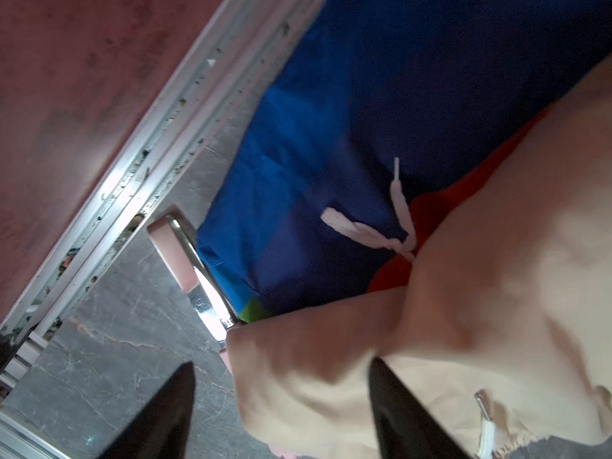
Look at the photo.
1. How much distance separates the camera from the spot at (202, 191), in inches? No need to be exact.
8 inches
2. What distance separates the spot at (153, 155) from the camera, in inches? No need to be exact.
9 inches
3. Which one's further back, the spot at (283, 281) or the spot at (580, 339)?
the spot at (283, 281)
